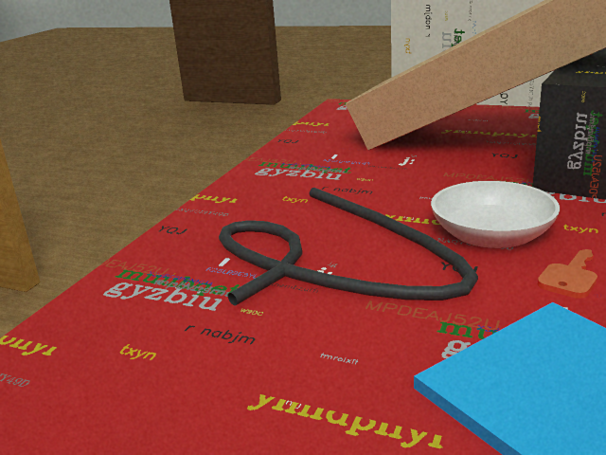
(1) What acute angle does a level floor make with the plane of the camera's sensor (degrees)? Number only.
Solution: 65
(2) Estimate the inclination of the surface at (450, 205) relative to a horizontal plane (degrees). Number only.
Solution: 53
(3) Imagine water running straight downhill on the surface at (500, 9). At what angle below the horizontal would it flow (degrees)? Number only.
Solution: 90
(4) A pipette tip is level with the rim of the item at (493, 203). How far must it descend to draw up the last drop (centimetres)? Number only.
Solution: 1
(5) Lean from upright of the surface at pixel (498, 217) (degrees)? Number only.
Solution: 90
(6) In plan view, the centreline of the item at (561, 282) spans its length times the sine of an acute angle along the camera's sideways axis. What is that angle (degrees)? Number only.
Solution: 40
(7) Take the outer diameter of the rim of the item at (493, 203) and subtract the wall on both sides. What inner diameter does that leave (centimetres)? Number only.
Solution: 6
